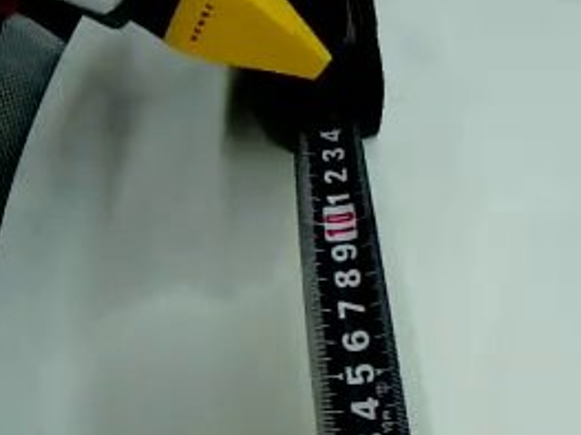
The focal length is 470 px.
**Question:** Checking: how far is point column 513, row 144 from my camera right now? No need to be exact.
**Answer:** Around 16 centimetres.

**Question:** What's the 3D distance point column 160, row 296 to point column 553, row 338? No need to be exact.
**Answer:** Somewhere around 14 centimetres.

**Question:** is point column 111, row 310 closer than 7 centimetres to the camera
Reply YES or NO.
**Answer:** NO.

